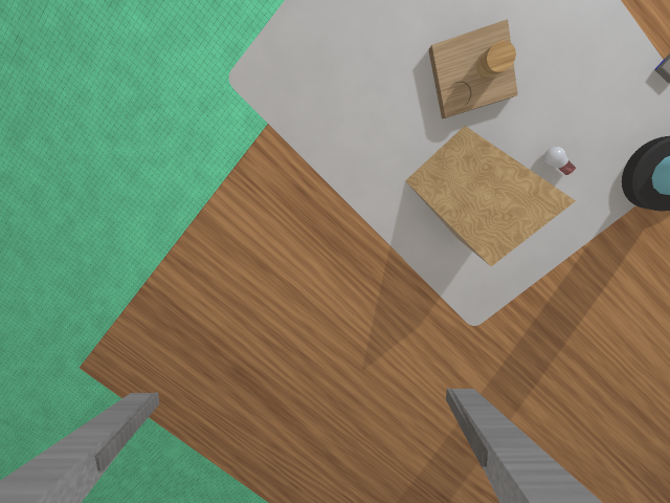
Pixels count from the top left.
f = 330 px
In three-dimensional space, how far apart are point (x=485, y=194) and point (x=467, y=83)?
About 0.13m

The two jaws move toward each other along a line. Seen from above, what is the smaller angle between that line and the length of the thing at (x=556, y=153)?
About 40°

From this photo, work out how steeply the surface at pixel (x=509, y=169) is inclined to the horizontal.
About 48°

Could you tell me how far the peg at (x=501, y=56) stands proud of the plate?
About 0.03m

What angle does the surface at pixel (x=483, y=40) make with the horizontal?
About 0°

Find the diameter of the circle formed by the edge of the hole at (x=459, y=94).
About 0.03m

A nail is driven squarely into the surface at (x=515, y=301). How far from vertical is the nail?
About 1°

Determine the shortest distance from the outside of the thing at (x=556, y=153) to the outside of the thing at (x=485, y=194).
About 0.04m

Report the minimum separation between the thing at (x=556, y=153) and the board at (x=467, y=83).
About 0.08m

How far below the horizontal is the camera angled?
About 73°

